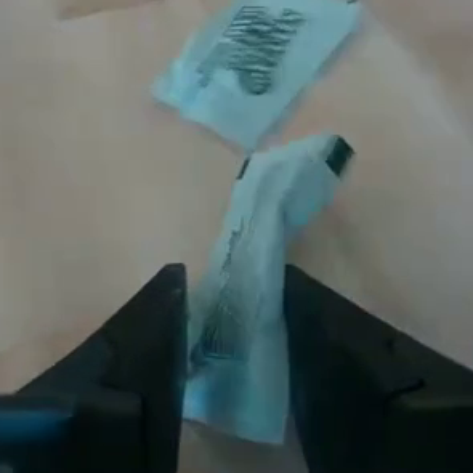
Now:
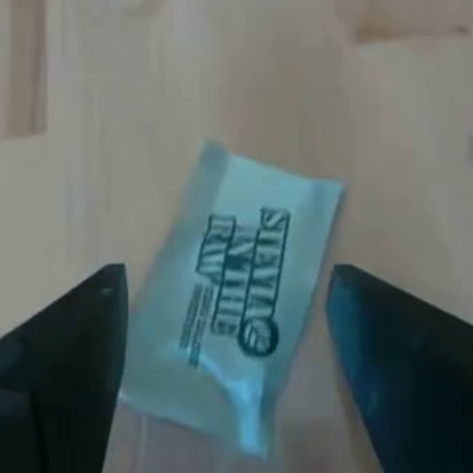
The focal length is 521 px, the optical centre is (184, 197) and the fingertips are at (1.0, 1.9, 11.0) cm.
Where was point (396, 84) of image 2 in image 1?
[92, 51]
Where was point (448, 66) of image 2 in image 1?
[138, 30]
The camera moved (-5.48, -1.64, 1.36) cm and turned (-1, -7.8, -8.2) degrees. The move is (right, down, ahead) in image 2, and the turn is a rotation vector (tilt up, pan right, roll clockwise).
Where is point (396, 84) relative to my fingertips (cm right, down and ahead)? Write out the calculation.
In image 1: (92, 51)
Lens distortion: small
Without the rotation = (92, 51) rotated by (1, 7.8, 8.2) degrees = (185, 36)
Disparity in x = 185 − 396 = -211 px
Pixels from centre = 185 − 184 = 1 px
Depth = (focal length × move right − pixels from centre × move ahead) ÷ disparity = (521 × (-5.48) − 1 × 1.36) ÷ (-211) = (-2855.08 − 1.36) ÷ (-211) = -2856.44 ÷ (-211) = 13.5 cm
Right of the camera = (x − centre x) × depth ÷ focal length = (396 − 184) × 13.5 ÷ 521 = 5.5 cm
Down from the camera = (y − centre y) × depth ÷ focal length = (84 − 197) × 13.5 ÷ 521 = -2.9 cm
From the fingertips = (right, down, depth) − fingertips = (5.5, -2.9, 13.5) − (1.0, 1.9, 11.0) = (4.5, -4.8, 2.5) cm
Between the fingers? no
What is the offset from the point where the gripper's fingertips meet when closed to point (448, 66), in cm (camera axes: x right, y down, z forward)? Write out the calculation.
In image 1: (138, 30)
Lens distortion: small
Without the rotation = (138, 30) rotated by (1, 7.8, 8.2) degrees = (234, 20)
Disparity in x = 234 − 448 = -214 px
Pixels from centre = 234 − 184 = 50 px
Depth = (focal length × move right − pixels from centre × move ahead) ÷ disparity = (521 × (-5.48) − 50 × 1.36) ÷ (-214) = (-2855.08 − 68) ÷ (-214) = -2923.08 ÷ (-214) = 13.7 cm
Right of the camera = (x − centre x) × depth ÷ focal length = (448 − 184) × 13.7 ÷ 521 = 6.9 cm
Down from the camera = (y − centre y) × depth ÷ focal length = (66 − 197) × 13.7 ÷ 521 = -3.4 cm
From the fingertips = (right, down, depth) − fingertips = (6.9, -3.4, 13.7) − (1.0, 1.9, 11.0) = (5.9, -5.3, 2.7) cm
Between the fingers? no
